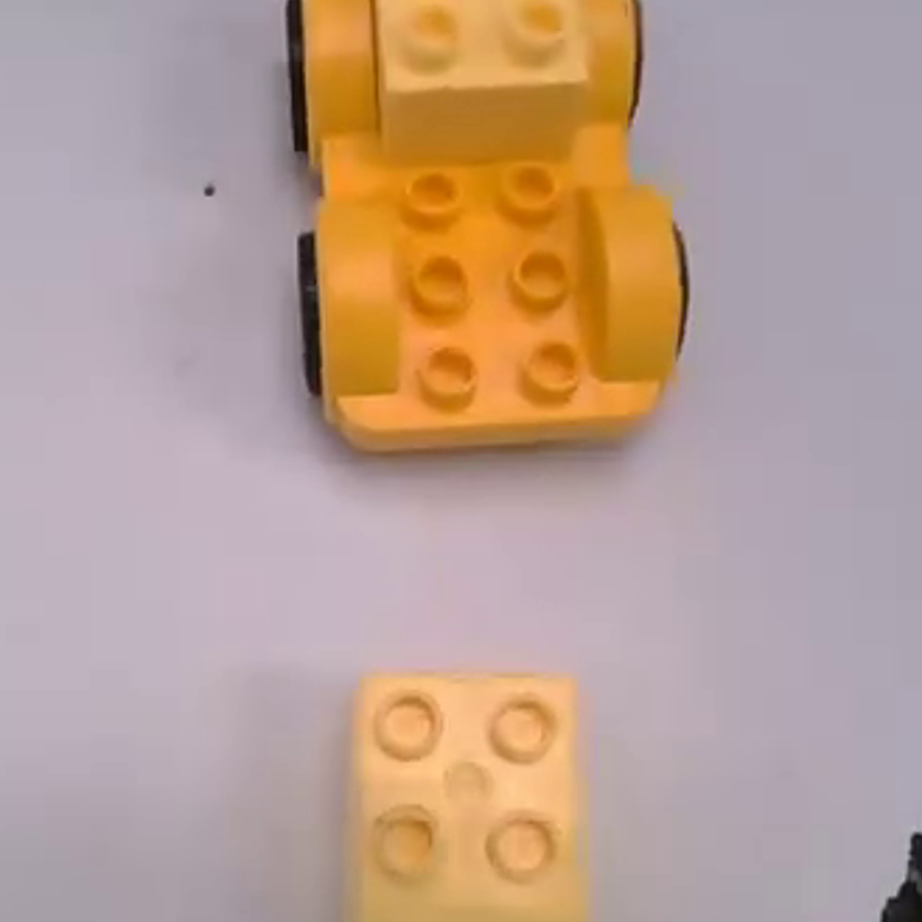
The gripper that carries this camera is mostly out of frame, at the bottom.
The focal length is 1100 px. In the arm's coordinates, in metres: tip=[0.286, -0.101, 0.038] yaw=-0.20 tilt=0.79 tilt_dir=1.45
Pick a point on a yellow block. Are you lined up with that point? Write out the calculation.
Yellow block: pixel (469, 917)
Where the gripper would land, going straight down: (375, 910)
Gap right in the picture ≈ 0.013 m
Gap up in the picture ≈ -0.002 m
Picture right, in the arm's axes = (cos(yaw), sin(yaw)) = (cos(-0.20), sin(-0.20)) = (0.980, -0.199)
Picture up, in the arm's axes = (-sin(yaw), cos(yaw)) = (0.199, 0.980)
Move = gap right × picture right + gap up × picture up = 0.013 × (0.980, -0.199) + (-0.002) × (0.199, 0.980) = (0.012, -0.005) m
New position = tip + move = (0.286, -0.101) + (0.012, -0.005) = (0.298, -0.106) m
Length of the move = √(0.012² + (-0.005)²) = 0.013 m
Lined up (within 0.02 m)? 0.013 < 0.02, so yes
